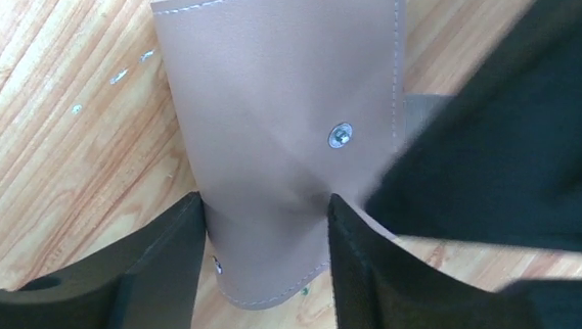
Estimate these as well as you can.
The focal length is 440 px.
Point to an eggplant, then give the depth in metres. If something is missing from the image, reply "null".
null
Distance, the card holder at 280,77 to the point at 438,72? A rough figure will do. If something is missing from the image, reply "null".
around 0.07 m
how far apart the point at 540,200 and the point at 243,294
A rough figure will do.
around 0.12 m
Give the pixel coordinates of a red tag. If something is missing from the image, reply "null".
null
